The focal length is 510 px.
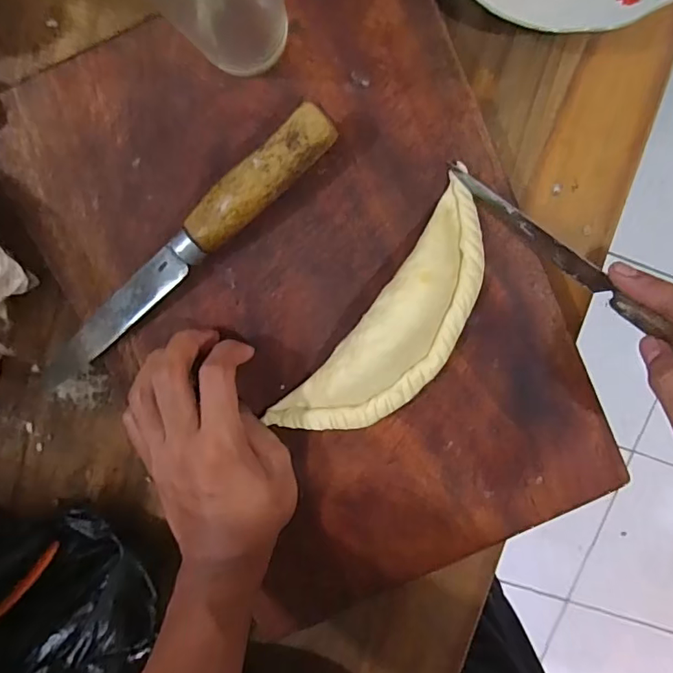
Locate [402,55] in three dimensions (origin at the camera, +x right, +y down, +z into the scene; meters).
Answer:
(0.041, -0.169, 0.303)

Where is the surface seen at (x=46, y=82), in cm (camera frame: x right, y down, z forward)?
(-16.7, -14.9, 31.4)

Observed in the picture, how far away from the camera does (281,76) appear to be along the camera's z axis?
1.006 feet

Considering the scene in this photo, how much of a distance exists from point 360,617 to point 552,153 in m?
0.355

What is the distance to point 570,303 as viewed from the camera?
34.2 centimetres

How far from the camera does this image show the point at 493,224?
31.6cm

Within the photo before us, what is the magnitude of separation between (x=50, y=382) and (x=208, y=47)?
0.238 metres

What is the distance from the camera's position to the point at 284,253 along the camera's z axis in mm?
327

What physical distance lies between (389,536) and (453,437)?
86mm

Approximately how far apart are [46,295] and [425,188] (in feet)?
0.824

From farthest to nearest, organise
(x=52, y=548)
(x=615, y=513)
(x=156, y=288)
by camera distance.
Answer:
(x=615, y=513) > (x=52, y=548) > (x=156, y=288)

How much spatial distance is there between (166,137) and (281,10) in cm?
9.9

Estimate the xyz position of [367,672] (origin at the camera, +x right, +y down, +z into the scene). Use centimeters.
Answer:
(2.5, 25.5, 39.1)

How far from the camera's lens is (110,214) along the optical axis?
1.068 feet

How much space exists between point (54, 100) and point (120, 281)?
0.110 metres

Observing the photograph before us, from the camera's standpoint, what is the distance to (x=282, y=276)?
32.9cm

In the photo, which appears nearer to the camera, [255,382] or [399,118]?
[399,118]

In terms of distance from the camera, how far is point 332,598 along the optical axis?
0.372 metres

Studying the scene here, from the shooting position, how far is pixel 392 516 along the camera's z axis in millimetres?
357

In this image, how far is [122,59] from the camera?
0.311 metres

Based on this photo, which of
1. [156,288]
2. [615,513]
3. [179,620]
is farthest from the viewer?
[615,513]

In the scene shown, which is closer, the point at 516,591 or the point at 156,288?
the point at 156,288

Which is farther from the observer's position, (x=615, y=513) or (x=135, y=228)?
(x=615, y=513)
